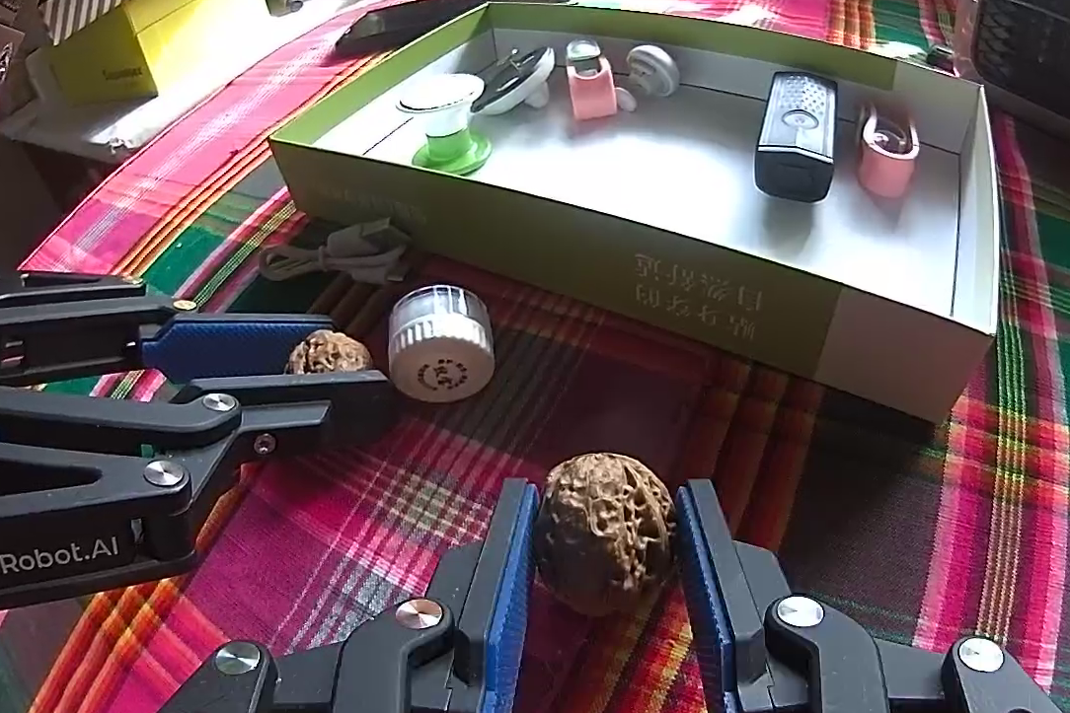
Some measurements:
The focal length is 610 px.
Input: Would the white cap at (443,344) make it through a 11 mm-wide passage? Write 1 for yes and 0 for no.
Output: 0
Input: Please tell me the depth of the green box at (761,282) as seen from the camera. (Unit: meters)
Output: Depth: 0.136 m.
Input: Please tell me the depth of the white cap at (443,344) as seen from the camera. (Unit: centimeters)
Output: About 14.1 cm from the camera.
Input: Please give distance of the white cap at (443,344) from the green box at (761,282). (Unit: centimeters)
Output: It comes to 7.6 cm.
